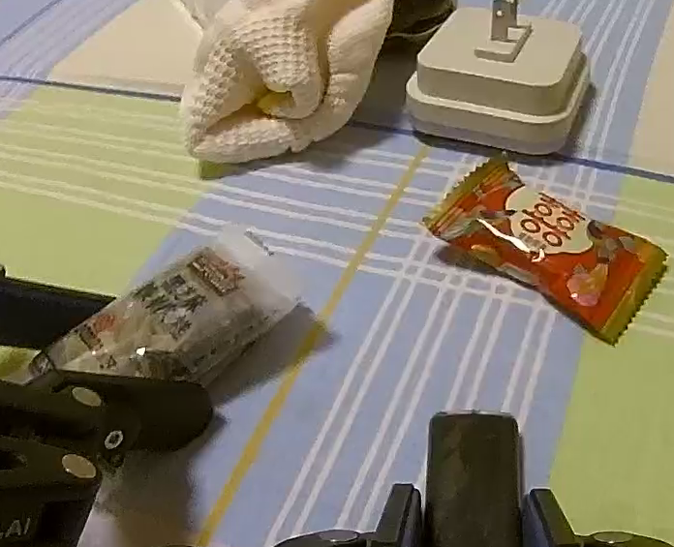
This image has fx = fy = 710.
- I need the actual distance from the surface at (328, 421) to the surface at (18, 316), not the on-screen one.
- 9.0 centimeters
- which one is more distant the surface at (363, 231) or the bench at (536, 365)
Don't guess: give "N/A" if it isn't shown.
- N/A
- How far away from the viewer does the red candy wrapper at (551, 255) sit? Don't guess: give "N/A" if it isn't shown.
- 20.8 centimeters
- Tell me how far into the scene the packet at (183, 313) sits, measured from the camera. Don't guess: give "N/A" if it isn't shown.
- 19.6 centimeters
